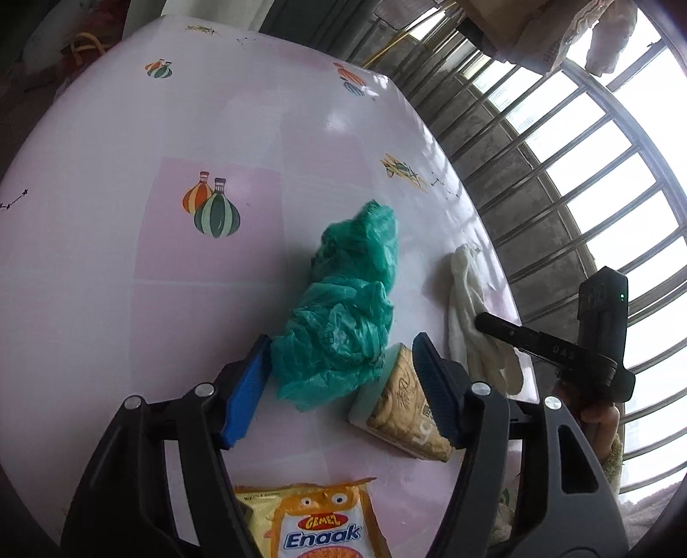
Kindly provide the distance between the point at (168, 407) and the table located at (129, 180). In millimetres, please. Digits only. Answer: 147
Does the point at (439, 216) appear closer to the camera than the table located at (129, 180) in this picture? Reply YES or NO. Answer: NO
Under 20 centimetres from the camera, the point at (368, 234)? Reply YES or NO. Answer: YES
